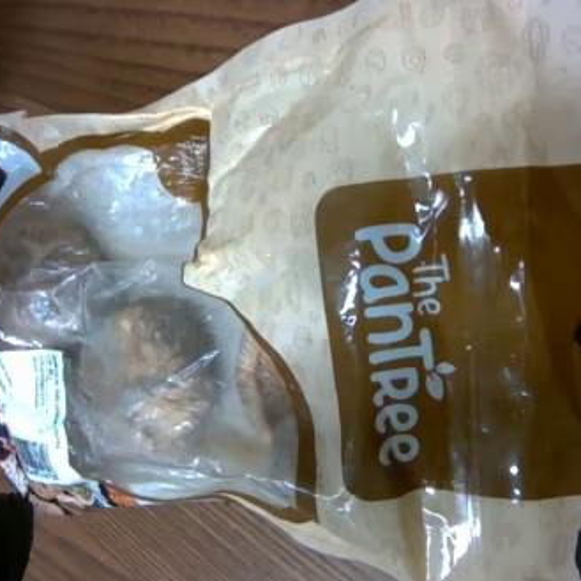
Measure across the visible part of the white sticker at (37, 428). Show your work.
Actual size ≈ 4.4 cm
Endpoints: (25, 353), (46, 480)
Size in the image = √((46 − 25)² + (480 − 353)²) = 129 px
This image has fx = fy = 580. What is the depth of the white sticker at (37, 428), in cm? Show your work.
Depth = focal length × actual size ÷ size in the image = 580 × 4.4 ÷ 129 = 19.8 cm
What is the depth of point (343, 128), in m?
0.126
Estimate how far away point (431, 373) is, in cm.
12.4
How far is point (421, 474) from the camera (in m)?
0.129
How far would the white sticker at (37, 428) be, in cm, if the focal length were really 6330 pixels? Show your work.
Depth = focal length × actual size ÷ size in the image = 6330 × 4.4 ÷ 129 = 215.9 cm
